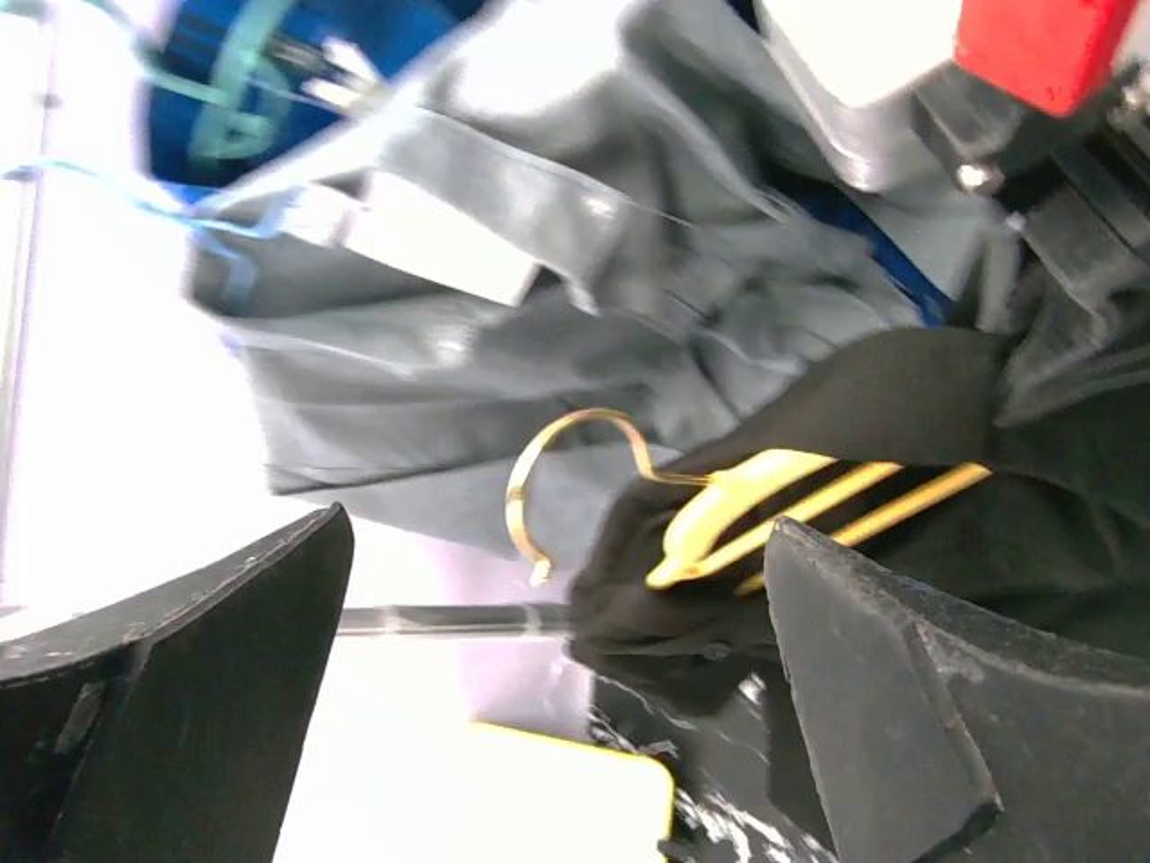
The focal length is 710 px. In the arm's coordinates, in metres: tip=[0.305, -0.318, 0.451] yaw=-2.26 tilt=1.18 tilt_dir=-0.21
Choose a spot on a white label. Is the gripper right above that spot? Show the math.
White label: at (405, 229)
Where the gripper would land: (992, 513)
Gap right in the picture ≈ -0.186 m
Gap up in the picture ≈ 0.137 m
Picture right, in the arm's axes = (cos(yaw), sin(yaw)) = (cos(-2.26), sin(-2.26)) = (-0.636, -0.772)
Picture up, in the arm's axes = (-sin(yaw), cos(yaw)) = (0.772, -0.636)
Move = gap right × picture right + gap up × picture up = -0.186 × (-0.636, -0.772) + 0.137 × (0.772, -0.636) = (0.224, 0.056) m
Goal = tip + move = (0.305, -0.318) + (0.224, 0.056) = (0.529, -0.262) m
Distance to move = √(0.224² + 0.056²) = 0.231 m
Lined up (within 0.02 m)? 0.231 ≥ 0.02, so no
